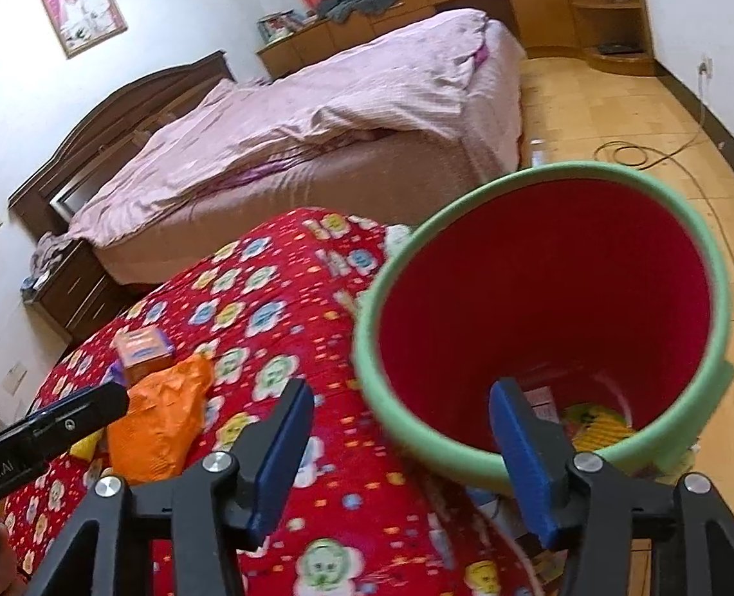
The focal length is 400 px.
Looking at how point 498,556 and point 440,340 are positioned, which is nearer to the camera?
point 498,556

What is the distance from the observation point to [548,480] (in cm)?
7.0

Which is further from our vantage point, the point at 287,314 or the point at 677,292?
the point at 287,314

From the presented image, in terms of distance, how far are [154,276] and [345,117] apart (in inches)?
47.16

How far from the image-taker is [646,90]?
1.462m

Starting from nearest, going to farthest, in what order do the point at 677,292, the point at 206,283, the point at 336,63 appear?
the point at 677,292 → the point at 206,283 → the point at 336,63

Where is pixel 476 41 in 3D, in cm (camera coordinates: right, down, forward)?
(40.1, -98.4, 124.0)

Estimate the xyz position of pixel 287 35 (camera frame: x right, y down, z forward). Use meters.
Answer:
(-0.780, -2.395, 2.998)

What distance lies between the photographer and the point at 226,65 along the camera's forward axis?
2732 millimetres

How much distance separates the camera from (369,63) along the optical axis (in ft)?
4.595

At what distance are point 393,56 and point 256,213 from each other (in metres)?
0.815

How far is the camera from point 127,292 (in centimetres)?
183.1

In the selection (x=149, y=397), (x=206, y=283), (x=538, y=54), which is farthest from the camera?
(x=538, y=54)

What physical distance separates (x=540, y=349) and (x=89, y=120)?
264.4 cm

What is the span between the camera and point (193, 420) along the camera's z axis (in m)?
0.268

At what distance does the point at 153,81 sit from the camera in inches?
85.83

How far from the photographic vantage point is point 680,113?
3.999ft

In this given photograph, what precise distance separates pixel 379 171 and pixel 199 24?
116.46 inches

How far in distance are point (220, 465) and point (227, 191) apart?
115.9 cm

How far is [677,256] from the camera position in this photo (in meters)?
0.208

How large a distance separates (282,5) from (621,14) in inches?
117.78

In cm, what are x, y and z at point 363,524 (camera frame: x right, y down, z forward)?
(-0.4, 11.4, 17.5)

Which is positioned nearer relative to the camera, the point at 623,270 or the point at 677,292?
the point at 677,292
